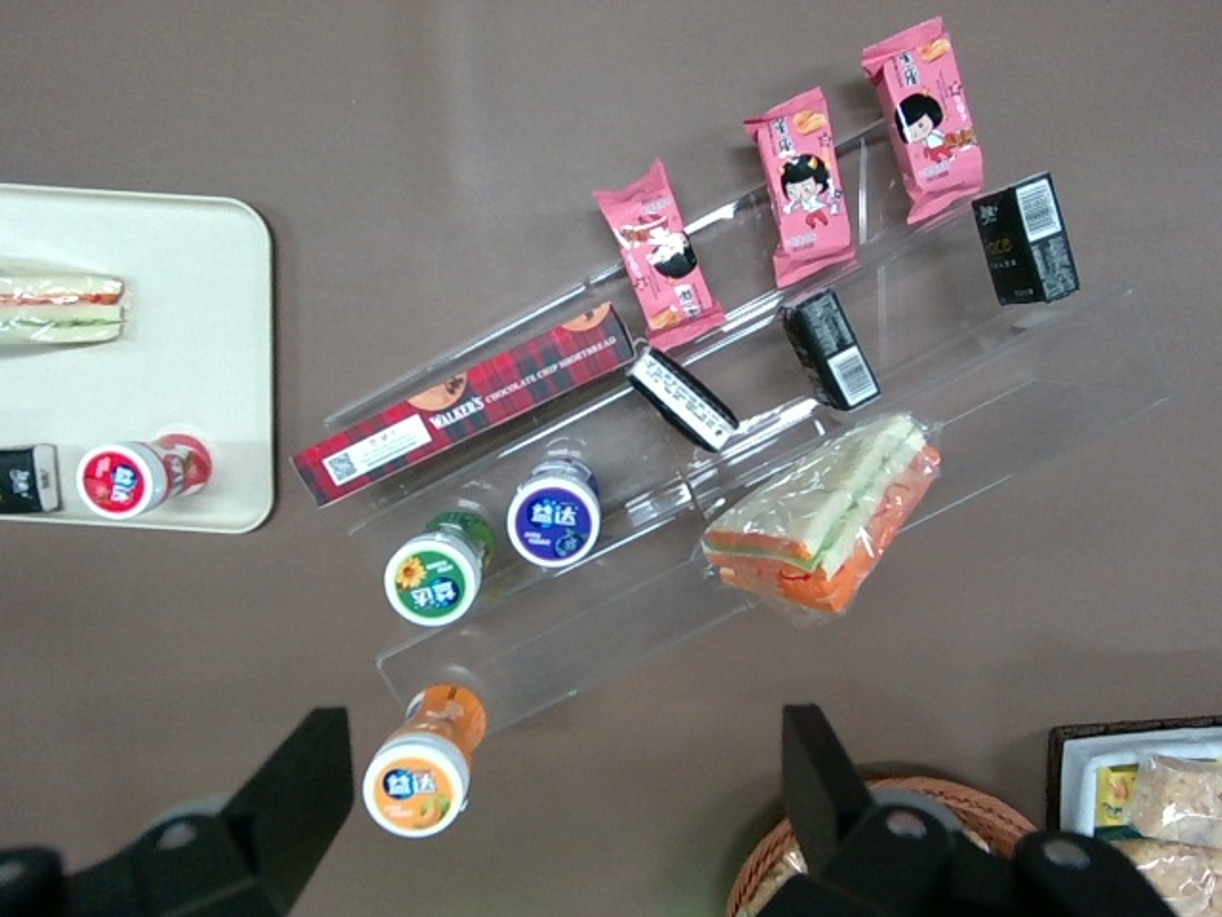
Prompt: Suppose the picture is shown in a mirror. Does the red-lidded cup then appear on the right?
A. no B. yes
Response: B. yes

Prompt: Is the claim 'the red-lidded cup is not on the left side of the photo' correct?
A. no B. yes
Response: A. no

